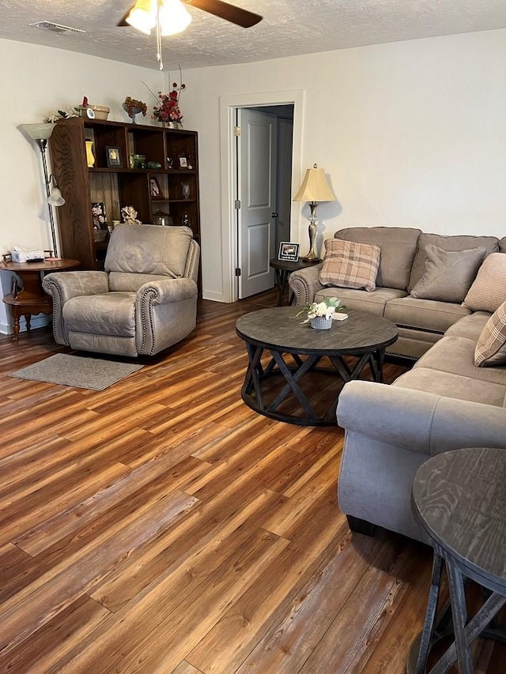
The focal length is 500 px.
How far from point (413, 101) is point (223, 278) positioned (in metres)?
2.67

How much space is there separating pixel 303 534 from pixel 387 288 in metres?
2.71

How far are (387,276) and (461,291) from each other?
0.67 meters

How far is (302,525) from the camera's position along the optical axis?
208 cm

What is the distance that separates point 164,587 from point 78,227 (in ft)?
12.0

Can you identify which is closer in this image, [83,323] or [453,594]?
[453,594]

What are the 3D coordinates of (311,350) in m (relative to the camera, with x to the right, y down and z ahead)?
(0.32, 0.07, 2.71)

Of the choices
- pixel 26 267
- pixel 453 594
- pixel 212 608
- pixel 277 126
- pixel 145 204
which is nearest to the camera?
pixel 453 594

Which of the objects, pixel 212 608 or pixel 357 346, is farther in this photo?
pixel 357 346

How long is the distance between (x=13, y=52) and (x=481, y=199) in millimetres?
4078

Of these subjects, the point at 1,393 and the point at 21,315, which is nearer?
the point at 1,393

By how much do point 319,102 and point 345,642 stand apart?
444 centimetres

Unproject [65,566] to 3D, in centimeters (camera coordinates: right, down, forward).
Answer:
(-70, 86, 186)

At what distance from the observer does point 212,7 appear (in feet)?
8.54

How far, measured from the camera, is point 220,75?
5.15 meters

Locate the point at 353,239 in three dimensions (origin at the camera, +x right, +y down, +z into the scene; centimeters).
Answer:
(91, -87, 448)

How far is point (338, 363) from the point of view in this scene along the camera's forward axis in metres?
2.92

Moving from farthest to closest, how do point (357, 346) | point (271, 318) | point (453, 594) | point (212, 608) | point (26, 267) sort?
point (26, 267) > point (271, 318) > point (357, 346) > point (212, 608) > point (453, 594)

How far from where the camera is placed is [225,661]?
4.89ft

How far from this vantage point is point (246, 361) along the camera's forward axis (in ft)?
13.0

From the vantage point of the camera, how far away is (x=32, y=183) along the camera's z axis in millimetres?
4512

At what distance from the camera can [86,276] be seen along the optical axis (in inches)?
165

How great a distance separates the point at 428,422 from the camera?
1629 mm
